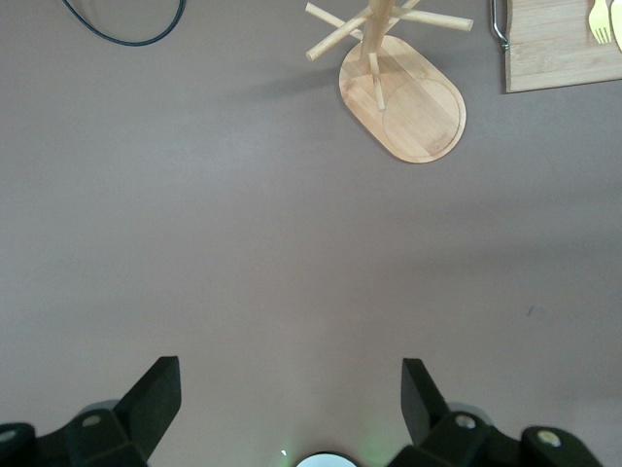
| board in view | yes |
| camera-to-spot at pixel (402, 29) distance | 58 cm |
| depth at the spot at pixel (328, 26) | 58 cm |
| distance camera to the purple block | no purple block visible |
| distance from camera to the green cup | can't see any green cup |
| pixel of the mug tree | (399, 91) |
